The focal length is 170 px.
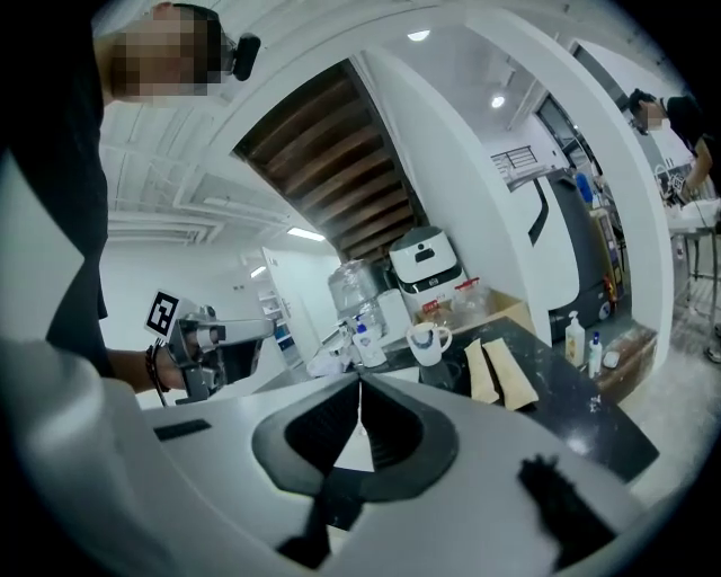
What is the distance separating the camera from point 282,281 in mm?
2666

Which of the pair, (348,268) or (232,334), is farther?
(348,268)

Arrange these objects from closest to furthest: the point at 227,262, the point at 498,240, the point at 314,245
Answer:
the point at 498,240, the point at 227,262, the point at 314,245

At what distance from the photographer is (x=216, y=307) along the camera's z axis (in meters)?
1.76

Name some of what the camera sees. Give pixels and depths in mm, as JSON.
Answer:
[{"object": "cup", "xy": [427, 342], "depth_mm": 373}]

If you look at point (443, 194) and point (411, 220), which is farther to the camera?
point (411, 220)

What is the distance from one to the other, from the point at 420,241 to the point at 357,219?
1121 mm

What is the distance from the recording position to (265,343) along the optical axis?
2217 mm

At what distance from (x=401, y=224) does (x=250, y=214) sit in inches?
85.57

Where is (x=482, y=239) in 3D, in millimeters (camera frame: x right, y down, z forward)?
(687, -279, 840)

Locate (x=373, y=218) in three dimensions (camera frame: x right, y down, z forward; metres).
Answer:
(0.143, -0.963, 2.235)

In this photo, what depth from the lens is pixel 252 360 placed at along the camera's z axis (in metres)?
0.22

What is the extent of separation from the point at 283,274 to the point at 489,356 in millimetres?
3046

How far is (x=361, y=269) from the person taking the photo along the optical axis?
165.8 centimetres

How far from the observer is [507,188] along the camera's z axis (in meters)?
0.53

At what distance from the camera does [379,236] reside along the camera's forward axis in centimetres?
253.6

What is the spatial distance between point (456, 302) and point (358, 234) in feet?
5.81

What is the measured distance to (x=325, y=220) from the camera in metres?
2.05
